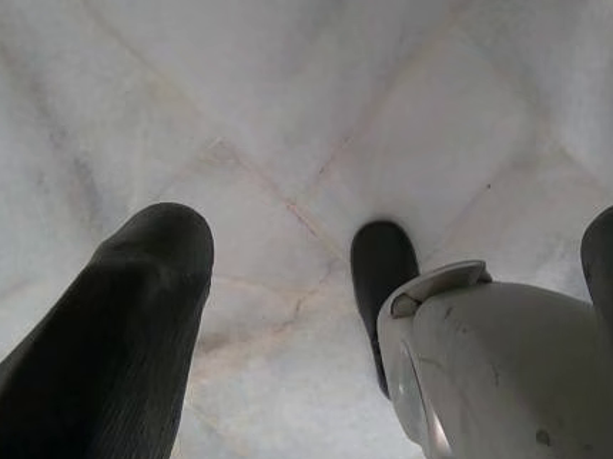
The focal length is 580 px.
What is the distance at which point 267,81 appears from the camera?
58.4 centimetres

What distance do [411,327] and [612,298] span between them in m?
0.226

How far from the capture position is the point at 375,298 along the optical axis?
0.574 m

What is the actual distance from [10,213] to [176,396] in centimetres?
61.4

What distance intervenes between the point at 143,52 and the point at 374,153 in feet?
0.830

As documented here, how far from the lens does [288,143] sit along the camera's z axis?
589 millimetres

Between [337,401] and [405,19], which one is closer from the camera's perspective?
[405,19]

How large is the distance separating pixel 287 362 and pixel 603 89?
1.406 feet

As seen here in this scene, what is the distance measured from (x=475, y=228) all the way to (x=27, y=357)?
0.556m

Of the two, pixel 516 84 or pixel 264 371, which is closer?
pixel 516 84

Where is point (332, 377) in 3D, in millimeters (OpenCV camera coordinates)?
(28, 153, 611)

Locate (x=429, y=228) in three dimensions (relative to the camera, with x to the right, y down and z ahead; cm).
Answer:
(12.6, 0.0, 58.6)

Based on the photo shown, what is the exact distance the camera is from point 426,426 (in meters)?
0.302

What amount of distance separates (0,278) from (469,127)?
0.511m

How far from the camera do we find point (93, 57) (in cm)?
59.7

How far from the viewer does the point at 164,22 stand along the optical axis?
58.5 centimetres

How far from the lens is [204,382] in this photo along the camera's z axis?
2.049 feet

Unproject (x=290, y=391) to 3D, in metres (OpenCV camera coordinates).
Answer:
(-0.016, 0.169, 0.617)

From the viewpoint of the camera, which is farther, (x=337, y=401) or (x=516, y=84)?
(x=337, y=401)

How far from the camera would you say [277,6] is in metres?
0.573

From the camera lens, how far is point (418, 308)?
1.042ft
